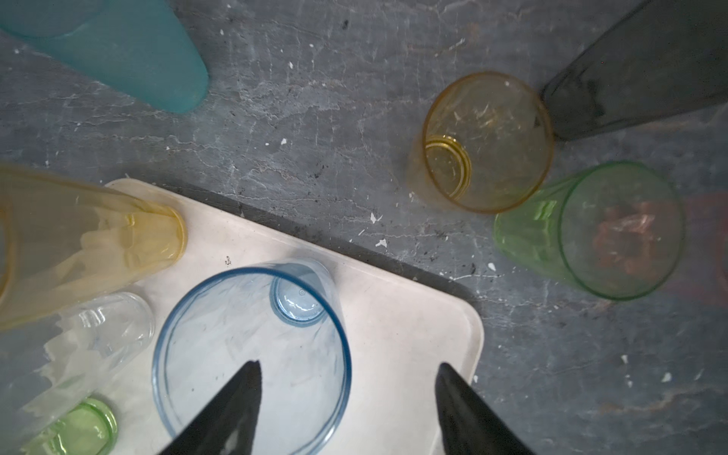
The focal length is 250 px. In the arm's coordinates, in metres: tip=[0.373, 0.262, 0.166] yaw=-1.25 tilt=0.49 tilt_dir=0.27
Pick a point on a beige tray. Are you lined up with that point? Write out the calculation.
Beige tray: pixel (413, 327)
Where the gripper would land: (351, 356)
Offset right in the picture: about 0.063 m
Offset up in the picture: about -0.035 m (measured parallel to the ground, though from here the point appears above the landing spot)
Picture right, in the arm's axes = (cos(yaw), sin(yaw)) = (cos(-1.25), sin(-1.25)) = (0.315, -0.949)
Picture up, in the arm's axes = (-sin(yaw), cos(yaw)) = (0.949, 0.315)
Move = offset right * picture right + offset up * picture up = 0.063 * (0.315, -0.949) + (-0.035) * (0.949, 0.315) = (-0.013, -0.071) m
New position = tip + move = (0.373, 0.262) + (-0.013, -0.071) = (0.360, 0.191) m
Length of the move = sqrt((-0.013)^2 + (-0.071)^2) = 0.072 m
Lined up (within 0.02 m)? 0.072 >= 0.02, so no
